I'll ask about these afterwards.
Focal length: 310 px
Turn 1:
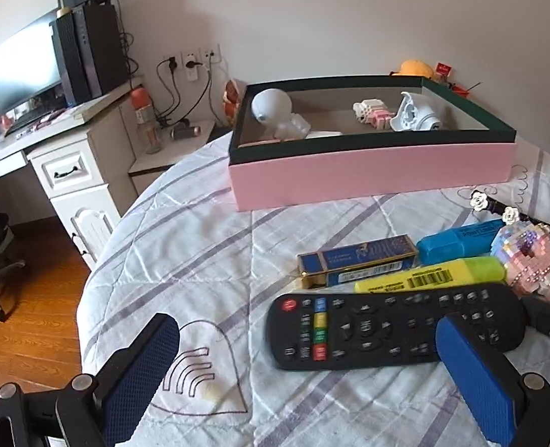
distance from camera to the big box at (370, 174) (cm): 25.7
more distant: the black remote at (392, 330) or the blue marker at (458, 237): blue marker
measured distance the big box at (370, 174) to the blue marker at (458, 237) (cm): 9.5
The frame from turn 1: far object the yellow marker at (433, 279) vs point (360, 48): point (360, 48)
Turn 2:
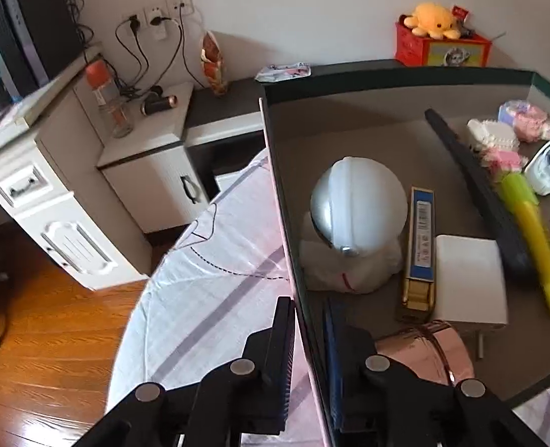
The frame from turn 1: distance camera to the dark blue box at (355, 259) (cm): 19.3
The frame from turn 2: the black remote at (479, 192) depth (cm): 15.0
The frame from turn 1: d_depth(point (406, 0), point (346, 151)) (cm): 78.1
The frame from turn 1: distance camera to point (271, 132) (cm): 32.5
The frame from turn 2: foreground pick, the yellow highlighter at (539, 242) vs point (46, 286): yellow highlighter at (539, 242)
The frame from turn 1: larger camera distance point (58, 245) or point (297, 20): point (58, 245)
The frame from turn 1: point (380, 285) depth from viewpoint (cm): 17.5
